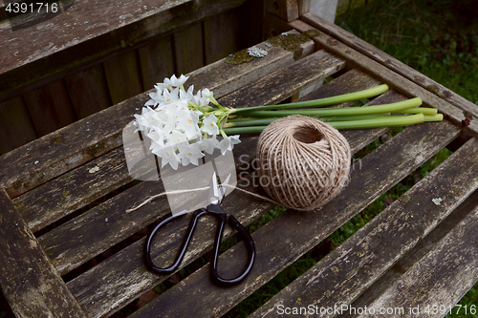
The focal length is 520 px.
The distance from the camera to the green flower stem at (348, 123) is 59.0 centimetres.
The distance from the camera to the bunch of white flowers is 50.6 centimetres.
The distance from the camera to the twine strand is 53.7 centimetres.
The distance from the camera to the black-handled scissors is 49.5 centimetres.
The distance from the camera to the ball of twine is 47.9 centimetres.
